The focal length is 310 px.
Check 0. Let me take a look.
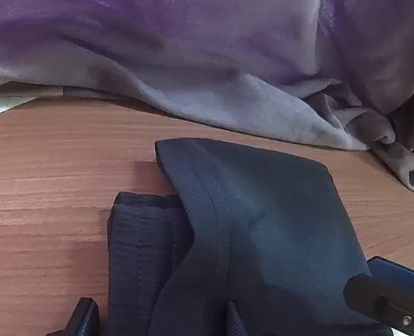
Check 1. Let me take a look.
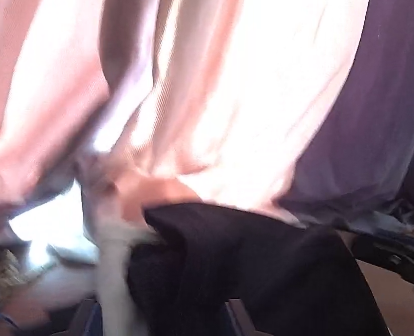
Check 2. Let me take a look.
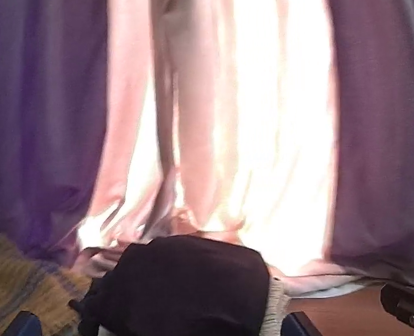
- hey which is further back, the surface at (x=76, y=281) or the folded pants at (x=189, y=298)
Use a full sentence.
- Of the surface at (x=76, y=281) and the folded pants at (x=189, y=298), the more distant from the viewpoint is the surface at (x=76, y=281).
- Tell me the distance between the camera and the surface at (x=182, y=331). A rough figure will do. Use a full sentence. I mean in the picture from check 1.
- Seen from the camera, the surface at (x=182, y=331) lies at a depth of 12 cm.
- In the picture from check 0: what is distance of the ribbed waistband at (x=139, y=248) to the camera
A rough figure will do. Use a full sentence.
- Seen from the camera, the ribbed waistband at (x=139, y=248) lies at a depth of 13 cm.
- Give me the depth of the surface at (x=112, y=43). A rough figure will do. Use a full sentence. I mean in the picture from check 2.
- The scene depth at the surface at (x=112, y=43) is 49 cm.
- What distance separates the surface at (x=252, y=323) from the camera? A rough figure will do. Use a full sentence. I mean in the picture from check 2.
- The surface at (x=252, y=323) is at a depth of 25 cm.
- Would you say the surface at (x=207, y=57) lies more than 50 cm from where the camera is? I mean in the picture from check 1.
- no
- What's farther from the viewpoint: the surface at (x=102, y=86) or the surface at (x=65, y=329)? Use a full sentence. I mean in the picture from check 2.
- Ranking the surface at (x=102, y=86) and the surface at (x=65, y=329) by depth, the farther comes out as the surface at (x=102, y=86).
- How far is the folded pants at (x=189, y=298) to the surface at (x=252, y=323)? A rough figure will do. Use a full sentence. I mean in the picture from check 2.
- Taking depth into account, the folded pants at (x=189, y=298) and the surface at (x=252, y=323) are 7 cm apart.
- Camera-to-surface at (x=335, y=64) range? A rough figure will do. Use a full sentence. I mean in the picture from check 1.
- Looking through the camera, the surface at (x=335, y=64) is about 31 cm away.
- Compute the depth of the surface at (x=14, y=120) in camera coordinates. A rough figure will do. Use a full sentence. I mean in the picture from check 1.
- The z-distance from the camera to the surface at (x=14, y=120) is 29 cm.
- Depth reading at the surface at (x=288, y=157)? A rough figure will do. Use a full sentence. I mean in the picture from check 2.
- From the look of it, the surface at (x=288, y=157) is 47 cm from the camera.
